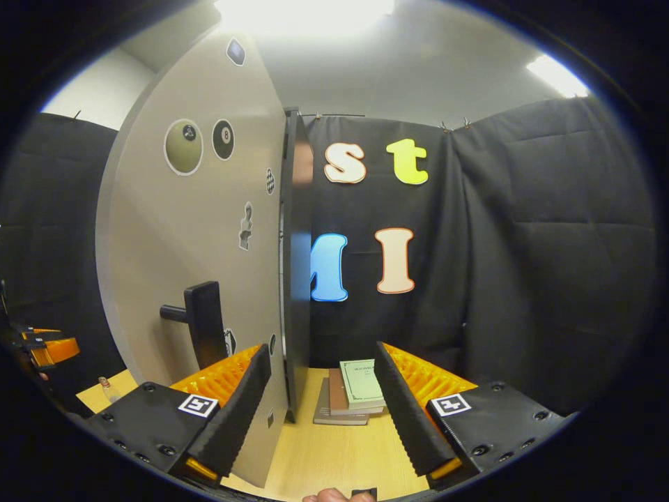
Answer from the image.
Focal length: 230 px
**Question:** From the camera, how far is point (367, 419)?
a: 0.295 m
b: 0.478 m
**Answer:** b: 0.478 m

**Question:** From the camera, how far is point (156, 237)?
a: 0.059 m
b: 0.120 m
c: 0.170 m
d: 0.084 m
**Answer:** b: 0.120 m

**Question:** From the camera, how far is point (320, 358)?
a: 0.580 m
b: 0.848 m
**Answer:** b: 0.848 m

